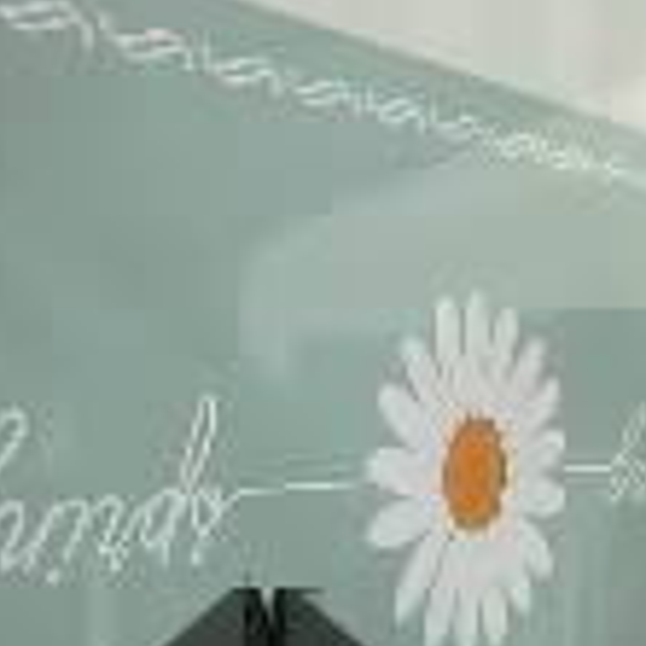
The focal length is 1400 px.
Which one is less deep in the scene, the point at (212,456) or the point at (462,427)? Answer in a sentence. The point at (212,456) is nearer.
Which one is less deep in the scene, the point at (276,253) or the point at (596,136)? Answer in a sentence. The point at (276,253) is nearer.
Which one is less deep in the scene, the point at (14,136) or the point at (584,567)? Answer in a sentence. The point at (14,136) is nearer.
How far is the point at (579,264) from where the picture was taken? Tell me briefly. 20.7 inches or so.
